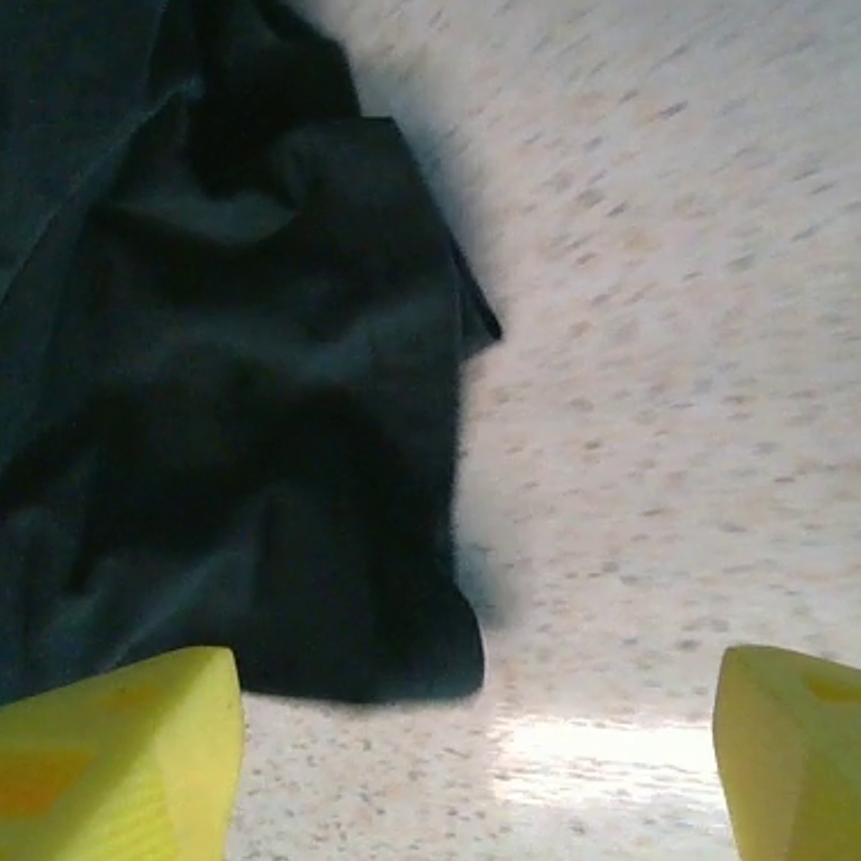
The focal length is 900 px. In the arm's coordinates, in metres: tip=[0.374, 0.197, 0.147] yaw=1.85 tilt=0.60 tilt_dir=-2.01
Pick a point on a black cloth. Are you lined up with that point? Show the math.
Black cloth: at (106, 320)
Going straight down, the gripper lands at: (731, 460)
Offset right in the image: about -0.147 m
Offset up in the image: about 0.034 m
Image right, in the arm's axes = (cos(yaw), sin(yaw)) = (cos(1.85), sin(1.85)) = (-0.276, 0.961)
Image up, in the arm's axes = (-sin(yaw), cos(yaw)) = (-0.961, -0.276)
Move = offset right * image right + offset up * image up = -0.147 * (-0.276, 0.961) + 0.034 * (-0.961, -0.276) = (0.008, -0.151) m
New position = tip + move = (0.374, 0.197) + (0.008, -0.151) = (0.382, 0.046) m
Length of the move = sqrt(0.008^2 + (-0.151)^2) = 0.151 m
Lined up (within 0.02 m)? 0.151 >= 0.02, so no
